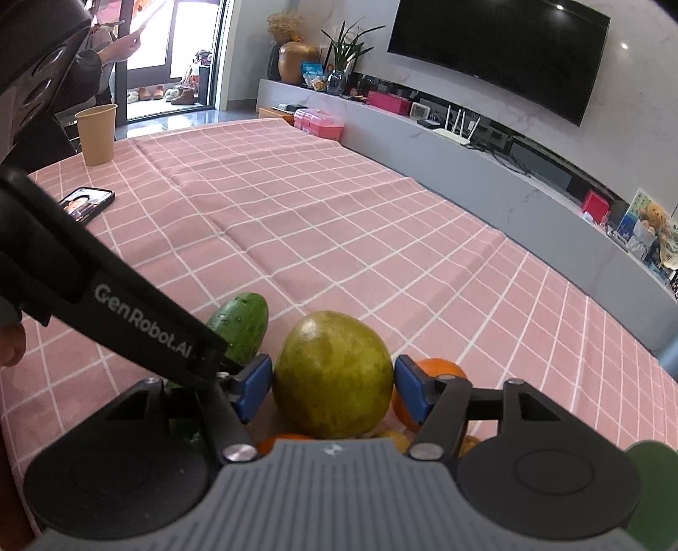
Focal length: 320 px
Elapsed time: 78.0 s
Prompt: Judging by depth only, is the surface at (314, 375) nearer to the viewer than the surface at (355, 19)? (Y/N)
Response: Y.

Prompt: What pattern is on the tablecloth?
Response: A grid of white lines

Prompt: Quick one: depth of the surface at (161, 226)? No need to be exact. Write numbers in words.
Response: Twenty-seven centimetres.

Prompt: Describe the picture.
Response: A black gripper with blue tips is around a round yellow-green fruit on a table with a pink checked cloth, with a TV on the wall behind.

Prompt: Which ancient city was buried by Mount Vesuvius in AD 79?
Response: Pompeii

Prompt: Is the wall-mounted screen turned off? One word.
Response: Yes

Prompt: Find the depth of the pomelo @ (333, 375). No need to be exact. Write numbers in words.
Response: Twelve centimetres.

Prompt: Of the two, the phone @ (87, 204) and the paper cup @ (98, 134), which is closest to the camera?
Response: The phone.

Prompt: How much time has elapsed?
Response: 78.0 s

